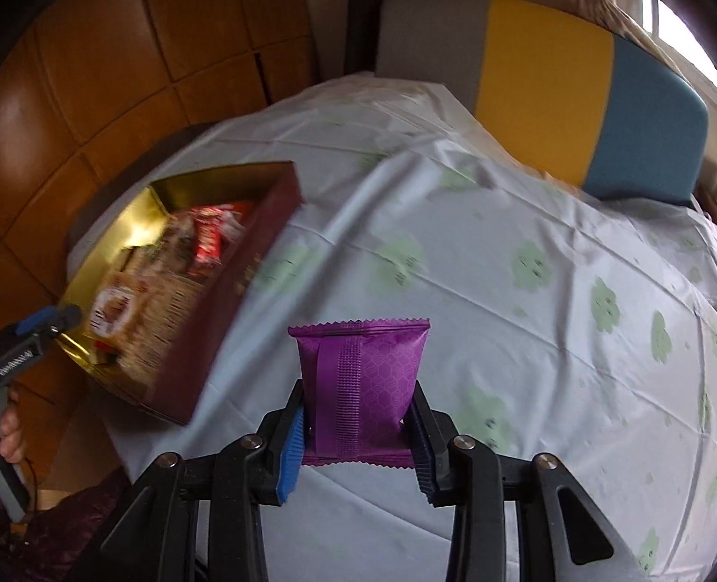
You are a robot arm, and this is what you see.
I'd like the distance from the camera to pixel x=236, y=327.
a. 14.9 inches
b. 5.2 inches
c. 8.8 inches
c
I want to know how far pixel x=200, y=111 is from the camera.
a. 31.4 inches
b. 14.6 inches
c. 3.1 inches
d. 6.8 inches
a
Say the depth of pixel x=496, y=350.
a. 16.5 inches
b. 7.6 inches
b
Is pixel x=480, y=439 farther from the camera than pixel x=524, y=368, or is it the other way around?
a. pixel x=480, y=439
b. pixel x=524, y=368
b
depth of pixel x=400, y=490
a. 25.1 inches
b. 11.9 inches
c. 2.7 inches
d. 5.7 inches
d
